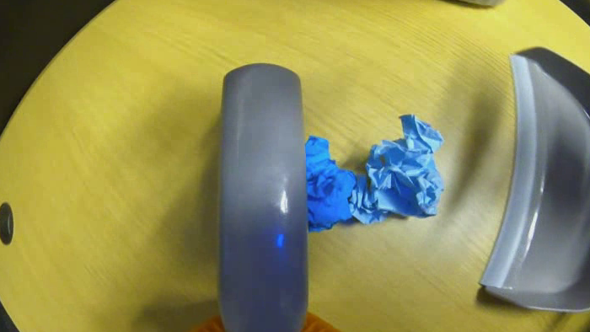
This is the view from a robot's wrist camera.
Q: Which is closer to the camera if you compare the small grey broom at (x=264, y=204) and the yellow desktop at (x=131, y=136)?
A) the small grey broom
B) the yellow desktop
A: A
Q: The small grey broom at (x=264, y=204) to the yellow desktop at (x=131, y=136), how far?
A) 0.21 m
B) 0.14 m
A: B
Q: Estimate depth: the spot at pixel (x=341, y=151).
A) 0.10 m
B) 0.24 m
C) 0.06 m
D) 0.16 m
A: D
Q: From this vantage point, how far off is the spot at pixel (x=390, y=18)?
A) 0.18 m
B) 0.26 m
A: A
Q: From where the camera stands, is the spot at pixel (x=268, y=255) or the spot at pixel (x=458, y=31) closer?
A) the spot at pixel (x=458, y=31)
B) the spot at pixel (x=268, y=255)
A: B
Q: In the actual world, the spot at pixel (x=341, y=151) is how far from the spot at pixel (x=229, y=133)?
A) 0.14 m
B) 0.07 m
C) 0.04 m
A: B
